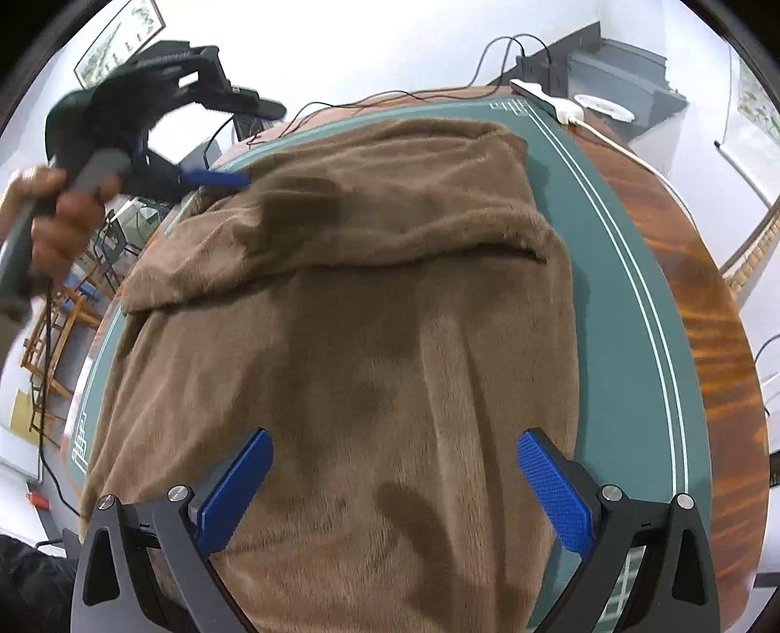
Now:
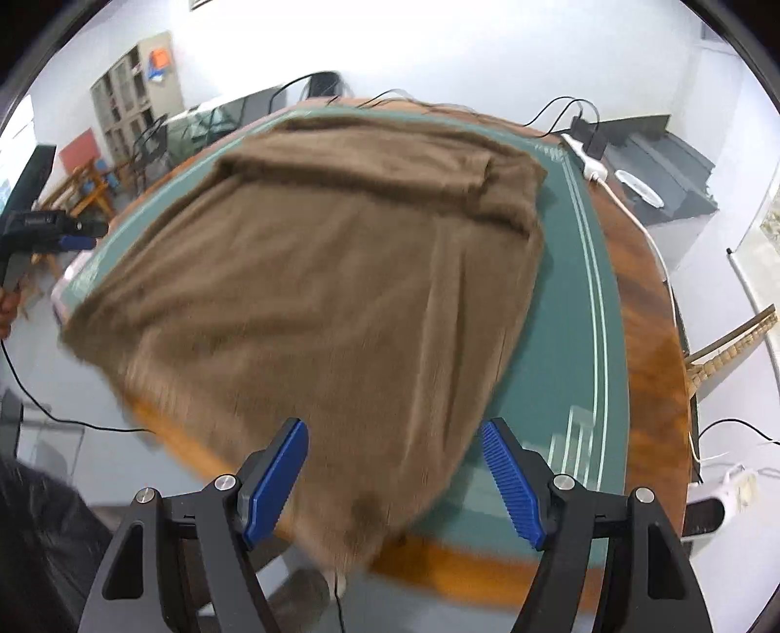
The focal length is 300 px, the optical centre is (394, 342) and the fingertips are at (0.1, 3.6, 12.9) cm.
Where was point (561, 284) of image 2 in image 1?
[604, 305]
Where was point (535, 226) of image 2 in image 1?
[551, 241]
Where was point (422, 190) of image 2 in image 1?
[383, 246]
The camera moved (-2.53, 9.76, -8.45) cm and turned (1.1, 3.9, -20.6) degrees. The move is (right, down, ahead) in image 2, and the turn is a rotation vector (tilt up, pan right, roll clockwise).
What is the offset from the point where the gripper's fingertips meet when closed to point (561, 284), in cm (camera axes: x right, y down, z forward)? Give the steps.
Same point in image 1: (604, 305)
Lens distortion: too large to triangulate
Depth by eye: about 26.5 cm
Right of the camera: about 16.8 cm
Down from the camera: about -5.9 cm
Offset = (right, down, depth) - fingertips = (16.8, -5.9, 26.5) - (0.1, 3.6, 12.9) = (16.7, -9.5, 13.6) cm
Between the fingers? no
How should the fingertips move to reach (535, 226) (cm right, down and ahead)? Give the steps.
Same point in image 1: (551, 241)
Lens distortion: too large to triangulate
Depth by eye: about 26.7 cm
Right of the camera: about 14.4 cm
Down from the camera: about -12.0 cm
Offset = (right, down, depth) - fingertips = (14.4, -12.0, 26.7) - (0.1, 3.6, 12.9) = (14.3, -15.6, 13.8) cm
Between the fingers? no
